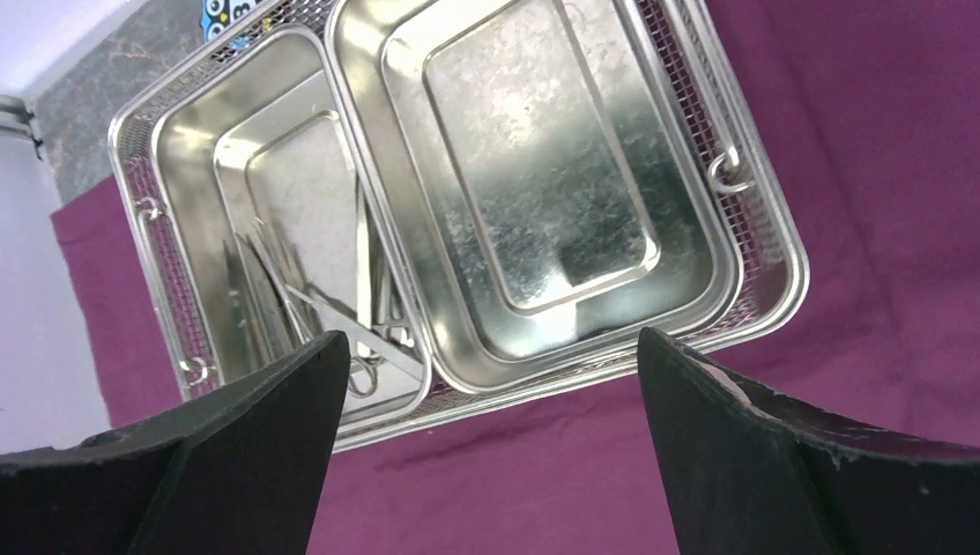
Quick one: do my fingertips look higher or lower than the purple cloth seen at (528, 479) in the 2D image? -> higher
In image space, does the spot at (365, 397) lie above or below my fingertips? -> below
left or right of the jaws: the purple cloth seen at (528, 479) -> right
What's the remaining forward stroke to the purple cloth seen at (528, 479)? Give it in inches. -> 0.7 inches
